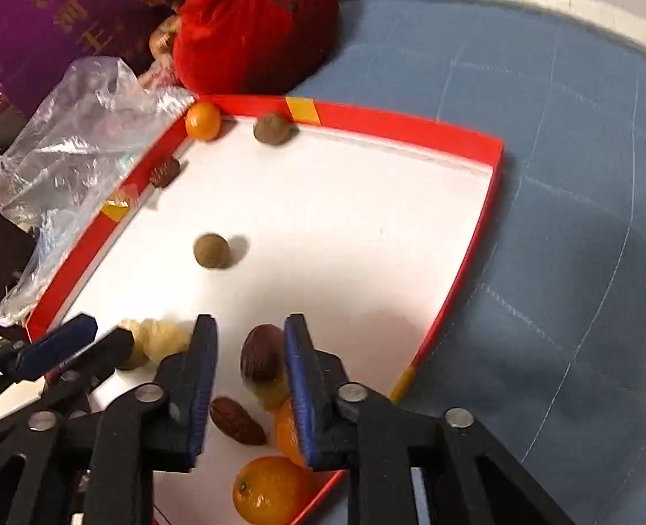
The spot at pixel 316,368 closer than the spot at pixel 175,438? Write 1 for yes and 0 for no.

0

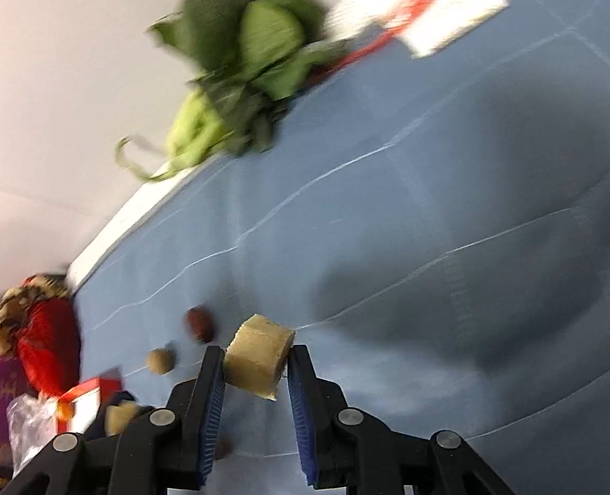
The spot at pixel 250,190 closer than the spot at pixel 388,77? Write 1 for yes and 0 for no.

0

